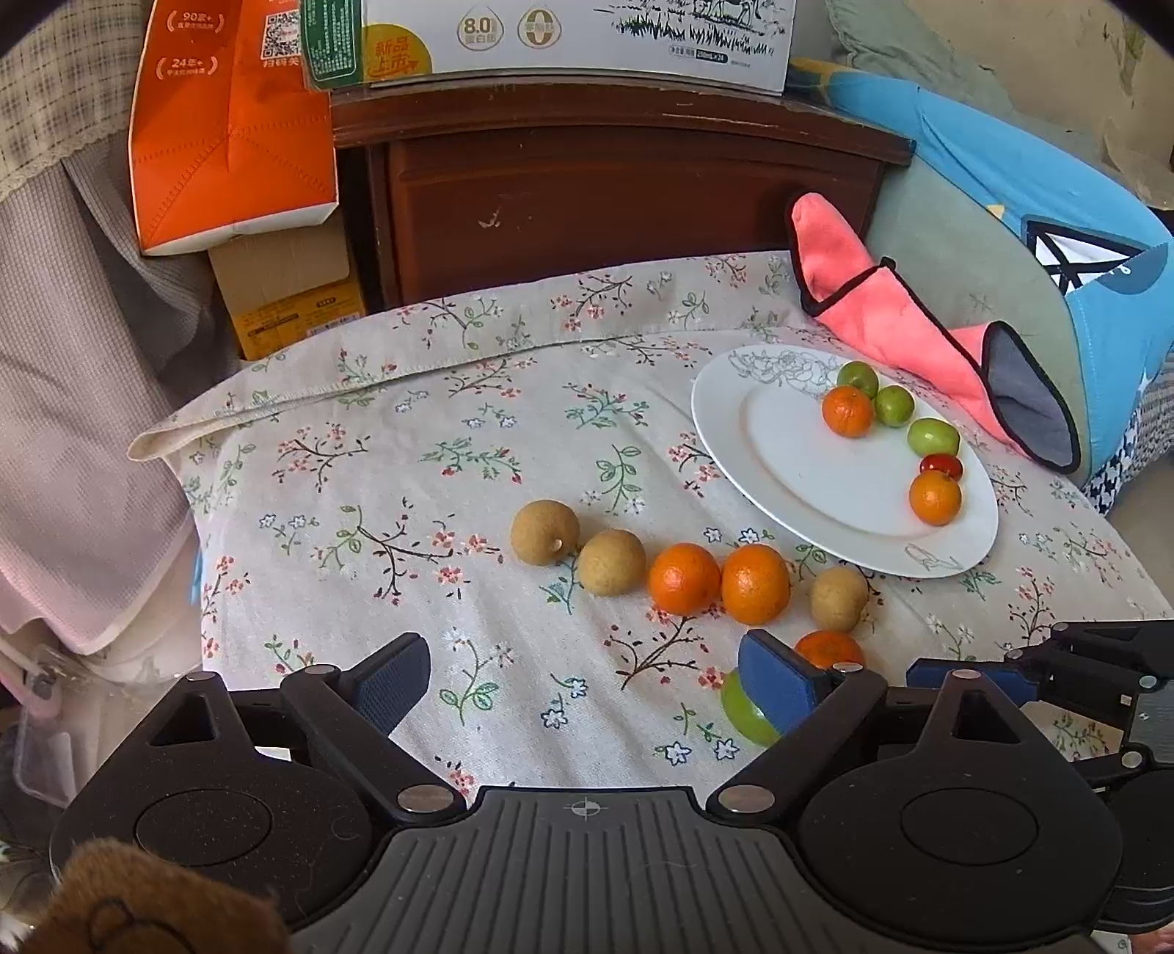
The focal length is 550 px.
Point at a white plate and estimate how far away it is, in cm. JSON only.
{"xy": [837, 492], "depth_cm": 27.8}
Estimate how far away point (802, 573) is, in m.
0.244
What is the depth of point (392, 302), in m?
0.350
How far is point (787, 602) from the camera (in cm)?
21.5
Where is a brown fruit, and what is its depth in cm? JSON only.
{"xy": [544, 531], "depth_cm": 22.8}
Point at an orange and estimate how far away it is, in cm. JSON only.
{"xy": [756, 581], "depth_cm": 20.7}
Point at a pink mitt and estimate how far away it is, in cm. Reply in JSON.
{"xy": [984, 365], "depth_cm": 36.3}
